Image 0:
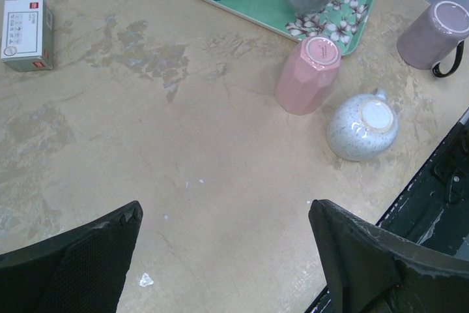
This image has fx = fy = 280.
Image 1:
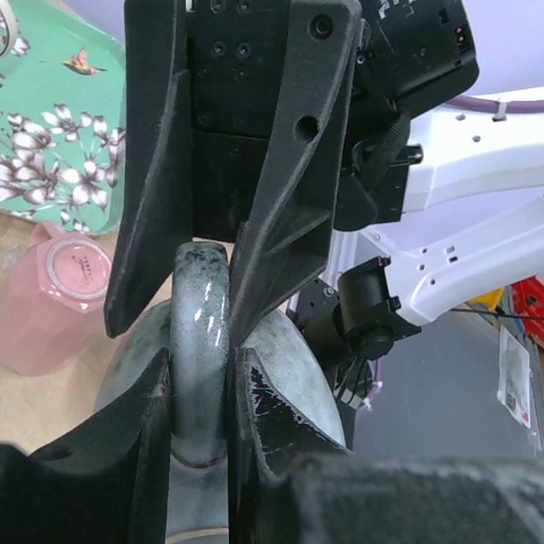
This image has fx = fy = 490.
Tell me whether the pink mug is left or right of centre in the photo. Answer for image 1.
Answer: left
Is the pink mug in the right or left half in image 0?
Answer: right
